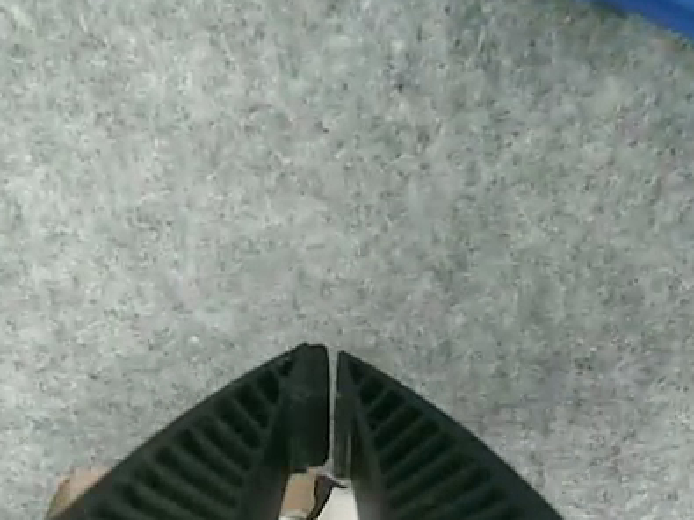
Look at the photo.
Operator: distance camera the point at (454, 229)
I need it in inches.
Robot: Maybe 7.5in.
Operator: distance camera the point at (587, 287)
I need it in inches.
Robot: Maybe 7.7in.
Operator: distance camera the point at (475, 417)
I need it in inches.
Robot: Maybe 8.5in.
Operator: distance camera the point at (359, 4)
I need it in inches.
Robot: Maybe 6.5in.
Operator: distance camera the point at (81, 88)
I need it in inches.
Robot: Maybe 7.1in.
